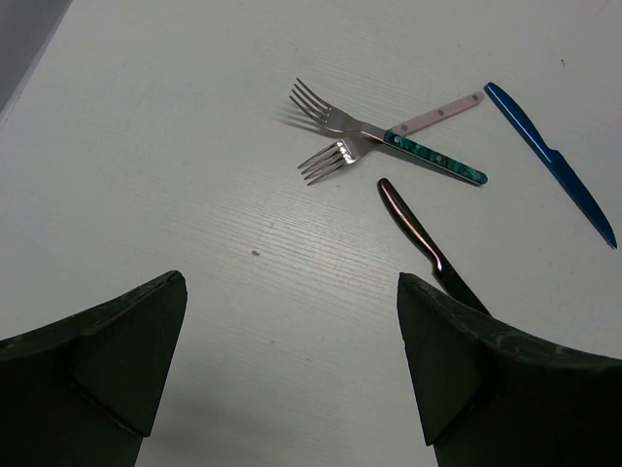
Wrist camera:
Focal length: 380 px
Question: Question for the scene: gripper goes 23 inches ahead in its facing direction — is the green-handled fork still beyond it?
Answer: No.

Question: How far would my fingertips travel in a straight line to get to the pale pink handle, in inches? Just the number.
Answer: 13.2

Question: For the blue knife at (x=549, y=156), what's the left/right correction for the gripper, in inches?
Answer: right: 10.4

Question: What's the lateral misalignment of the green-handled fork relative to the jaws, in inches?
Answer: right: 1.0

Question: Estimate the straight-line distance from the gripper tips to the dark knife at (x=454, y=286). (in inches) Just the number.
Answer: 10.3

Question: how far ahead along the gripper direction is the blue knife at (x=549, y=156)
(in inches) Just the number.
Answer: 9.4

